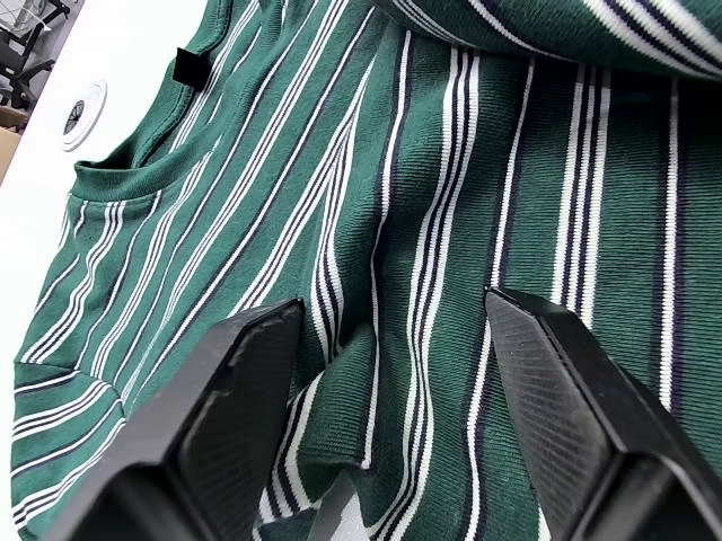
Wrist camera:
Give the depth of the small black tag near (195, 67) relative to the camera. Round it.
About 9 inches.
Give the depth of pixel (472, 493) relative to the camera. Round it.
About 3 inches.
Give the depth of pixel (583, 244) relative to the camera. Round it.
About 4 inches.
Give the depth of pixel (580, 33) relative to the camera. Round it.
About 3 inches.
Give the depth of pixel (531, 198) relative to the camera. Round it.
About 4 inches.
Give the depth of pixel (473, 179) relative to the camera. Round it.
About 4 inches.
